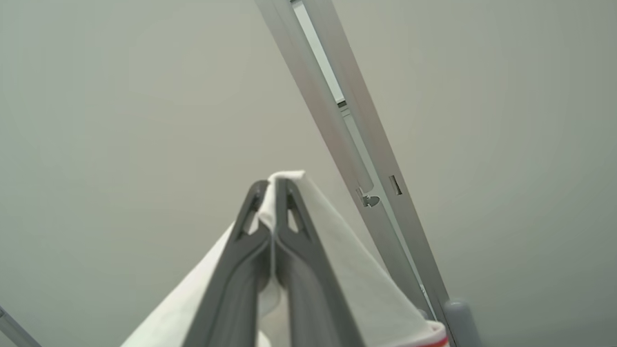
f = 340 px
For the spot at x=569, y=223 versus the spot at x=417, y=49, closer to the camera is the spot at x=417, y=49.
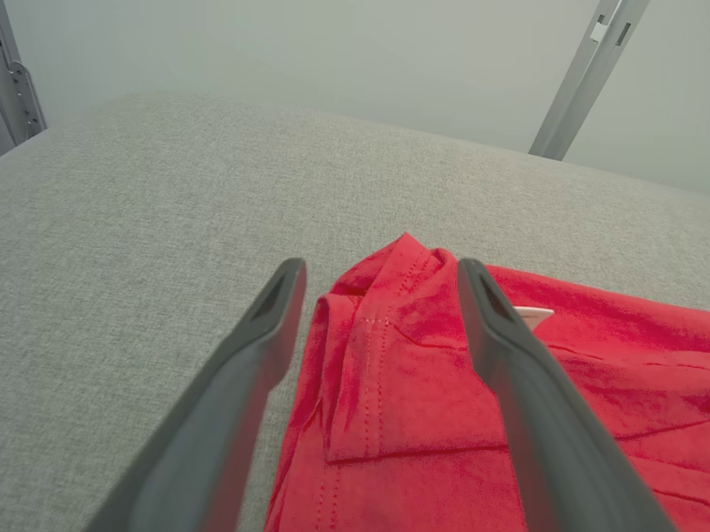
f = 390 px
For the spot at x=224, y=378 versus the spot at x=186, y=147, closer to the camera is the spot at x=224, y=378.
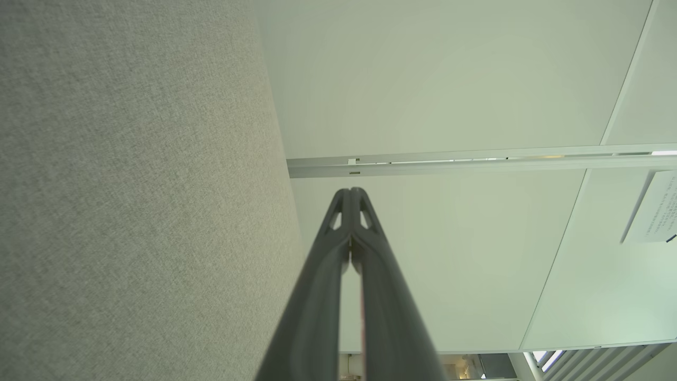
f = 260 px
For the spot at x=71, y=34 versus the spot at x=328, y=162, closer to the camera is the spot at x=71, y=34.
